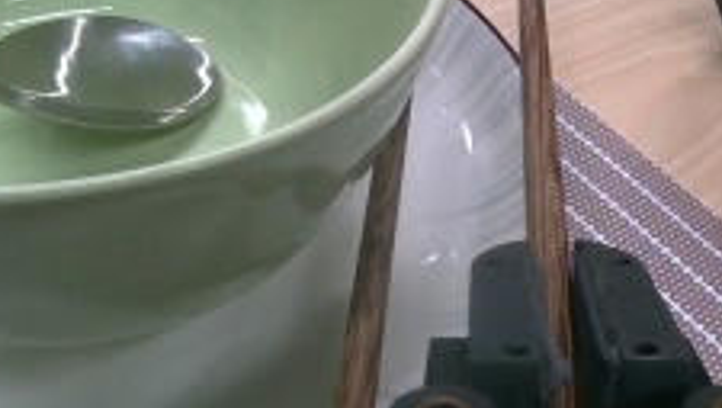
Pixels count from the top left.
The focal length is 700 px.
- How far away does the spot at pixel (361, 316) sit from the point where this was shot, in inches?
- 3.8 in
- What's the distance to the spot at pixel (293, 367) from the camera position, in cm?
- 14.1 cm
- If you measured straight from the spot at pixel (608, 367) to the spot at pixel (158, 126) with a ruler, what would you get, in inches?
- 4.7 in
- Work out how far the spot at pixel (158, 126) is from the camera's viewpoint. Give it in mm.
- 163 mm
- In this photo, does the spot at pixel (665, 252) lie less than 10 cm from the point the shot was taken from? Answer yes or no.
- no
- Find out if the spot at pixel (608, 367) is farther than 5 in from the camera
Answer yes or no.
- no
